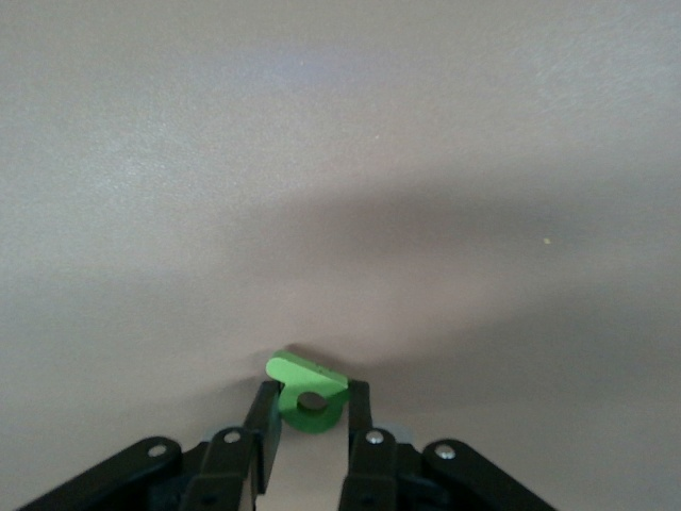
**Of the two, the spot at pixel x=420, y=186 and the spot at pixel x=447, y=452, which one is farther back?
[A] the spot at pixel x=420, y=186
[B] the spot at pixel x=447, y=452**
[A]

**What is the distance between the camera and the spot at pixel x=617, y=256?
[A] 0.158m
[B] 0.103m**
[A]

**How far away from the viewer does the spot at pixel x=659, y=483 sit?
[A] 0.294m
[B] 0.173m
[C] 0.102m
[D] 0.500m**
[B]

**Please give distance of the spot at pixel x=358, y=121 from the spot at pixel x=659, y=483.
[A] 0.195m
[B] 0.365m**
[A]

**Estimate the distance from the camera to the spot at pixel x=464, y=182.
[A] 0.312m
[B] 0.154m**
[B]

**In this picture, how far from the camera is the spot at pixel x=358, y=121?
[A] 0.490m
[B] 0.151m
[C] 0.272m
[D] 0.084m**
[B]

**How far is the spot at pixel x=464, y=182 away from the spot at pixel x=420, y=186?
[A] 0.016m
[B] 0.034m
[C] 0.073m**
[A]

